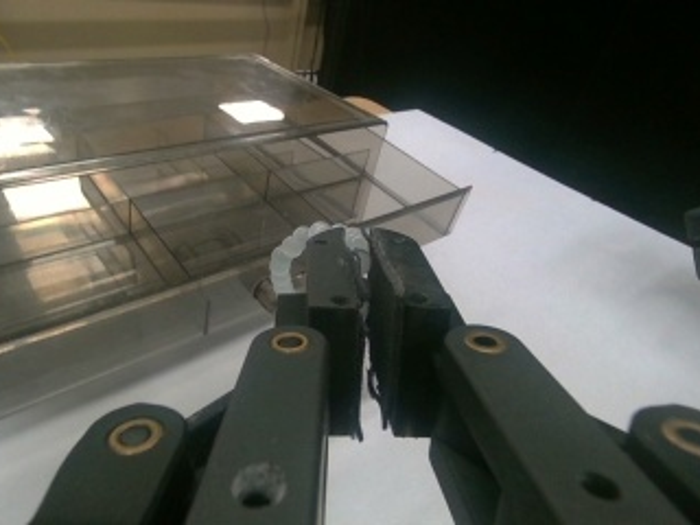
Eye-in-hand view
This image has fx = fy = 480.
- Range to the spot at <22, 40>? Roughly is fine. Say it as you would aloud.
- One hundred twelve centimetres.
- How far would I have to move to get from the spot at <346, 486> to the spot at <127, 224> in a straight line? Roughly is fine. Say it as you would aloud.
- Fifteen centimetres.
- Out of the spot at <346, 486> and the spot at <438, 427>, which one is the farther away?
- The spot at <346, 486>.
